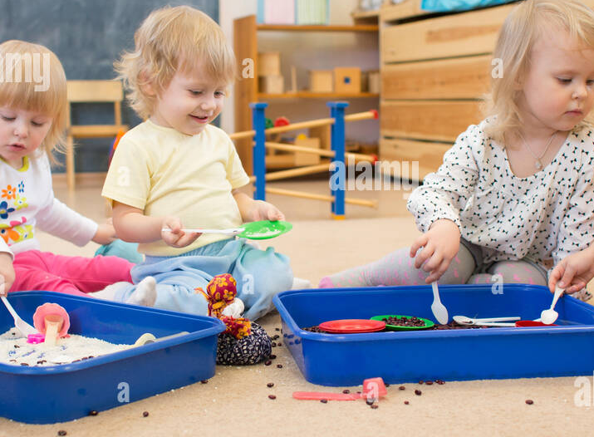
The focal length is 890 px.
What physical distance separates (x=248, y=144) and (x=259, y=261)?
123 inches

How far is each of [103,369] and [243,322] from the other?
274 millimetres

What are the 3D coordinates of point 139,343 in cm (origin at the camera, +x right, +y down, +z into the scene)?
(-20, 16, 114)

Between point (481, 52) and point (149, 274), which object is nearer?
point (149, 274)

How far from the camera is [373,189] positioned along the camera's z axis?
12.8 ft

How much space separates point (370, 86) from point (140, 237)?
3234 millimetres

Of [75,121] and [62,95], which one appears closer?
[62,95]

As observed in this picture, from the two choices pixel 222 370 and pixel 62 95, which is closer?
pixel 222 370

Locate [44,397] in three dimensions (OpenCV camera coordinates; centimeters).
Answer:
(-27, 19, 99)

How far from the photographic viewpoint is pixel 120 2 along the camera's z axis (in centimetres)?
448

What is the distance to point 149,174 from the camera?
1.56 meters

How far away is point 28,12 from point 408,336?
3.79 meters

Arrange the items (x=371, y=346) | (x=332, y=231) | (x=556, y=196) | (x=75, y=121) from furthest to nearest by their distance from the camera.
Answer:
(x=75, y=121) → (x=332, y=231) → (x=556, y=196) → (x=371, y=346)

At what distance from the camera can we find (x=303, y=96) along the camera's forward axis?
4375mm

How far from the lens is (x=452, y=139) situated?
3.75 meters

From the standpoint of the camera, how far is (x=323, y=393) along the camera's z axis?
109 centimetres

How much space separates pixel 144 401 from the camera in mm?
1083

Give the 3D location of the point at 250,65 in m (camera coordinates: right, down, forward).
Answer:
(-0.22, -0.73, 4.29)

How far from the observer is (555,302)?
128cm

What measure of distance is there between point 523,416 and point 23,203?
1.00m

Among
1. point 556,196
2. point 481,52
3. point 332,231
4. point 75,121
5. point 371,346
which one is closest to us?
point 371,346

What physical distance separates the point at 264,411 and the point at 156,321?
0.91ft

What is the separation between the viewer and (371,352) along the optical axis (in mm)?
1108
